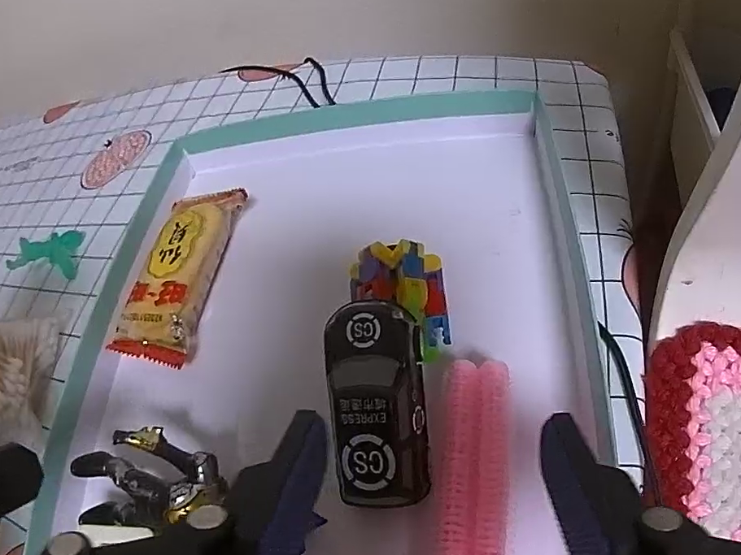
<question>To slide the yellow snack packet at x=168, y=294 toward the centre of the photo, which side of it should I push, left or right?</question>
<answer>left</answer>
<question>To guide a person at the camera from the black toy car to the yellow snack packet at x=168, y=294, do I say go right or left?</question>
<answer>left</answer>
